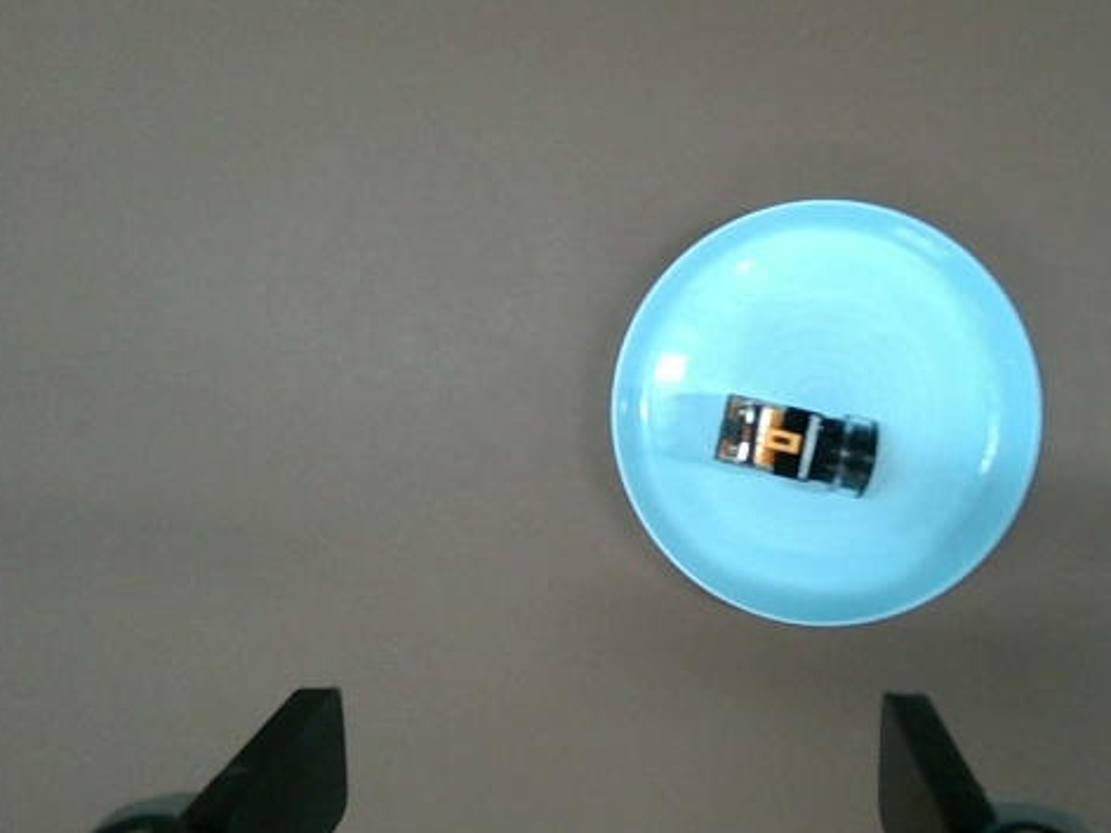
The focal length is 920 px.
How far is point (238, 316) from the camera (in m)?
0.43
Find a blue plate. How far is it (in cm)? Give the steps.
Location: (829, 412)
Edges: (610, 412), (1041, 412)
Apparent size = 1041 − 610 = 431 px
Physical size ≈ 18.9 cm
Distance from the camera = focal length × physical size ÷ apparent size = 920 × 18.9 ÷ 431 = 40.3 cm
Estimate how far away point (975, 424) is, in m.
0.41
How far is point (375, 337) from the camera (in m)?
0.43
